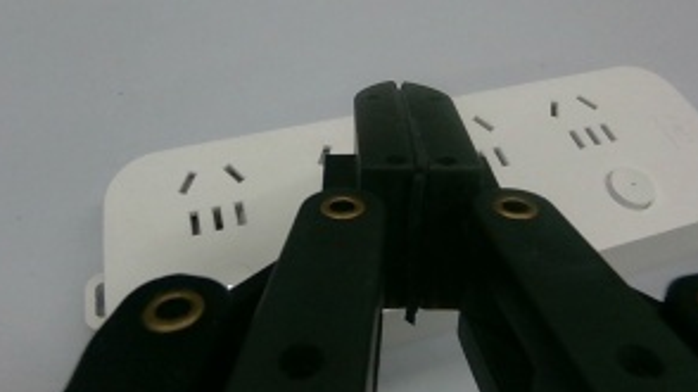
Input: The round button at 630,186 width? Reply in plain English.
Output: Just about 15 mm.
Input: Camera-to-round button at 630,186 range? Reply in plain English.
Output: Around 166 mm.
